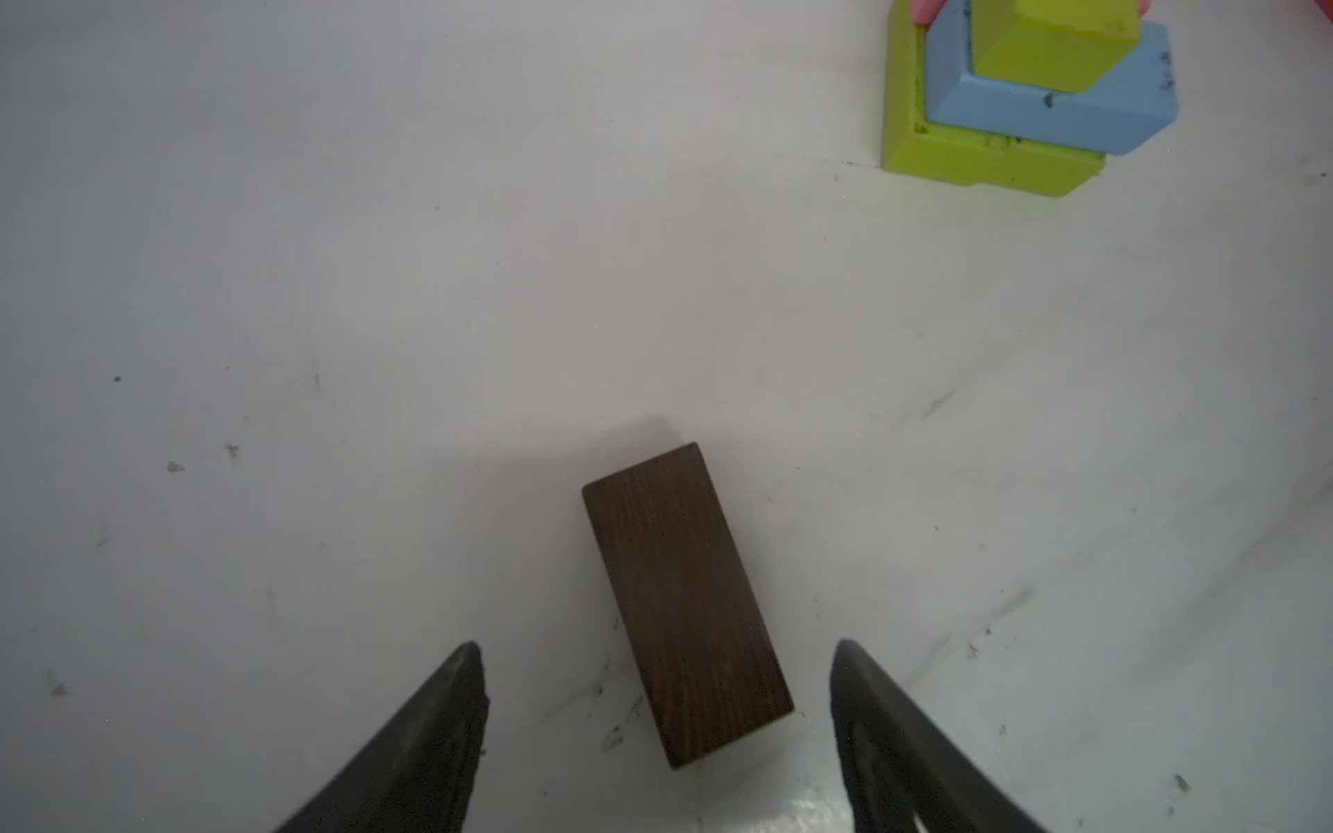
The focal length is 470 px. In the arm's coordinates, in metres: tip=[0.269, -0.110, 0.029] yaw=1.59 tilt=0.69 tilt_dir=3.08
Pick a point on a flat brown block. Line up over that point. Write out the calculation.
Flat brown block: at (686, 599)
Spot straight below the gripper: (653, 663)
Error right in the image ~ 0.007 m
Error up in the image ~ 0.013 m
Image right, in the arm's axes = (cos(yaw), sin(yaw)) = (cos(1.59), sin(1.59)) = (-0.019, 1.000)
Image up, in the arm's axes = (-sin(yaw), cos(yaw)) = (-1.000, -0.019)
Move = error right * image right + error up * image up = 0.007 * (-0.019, 1.000) + 0.013 * (-1.000, -0.019) = (-0.013, 0.007) m
New position = tip + move = (0.269, -0.110) + (-0.013, 0.007) = (0.256, -0.103) m
Length of the move = sqrt((-0.013)**2 + 0.007**2) = 0.015 m
Lined up already (within 0.02 m)? 0.015 < 0.02, so yes
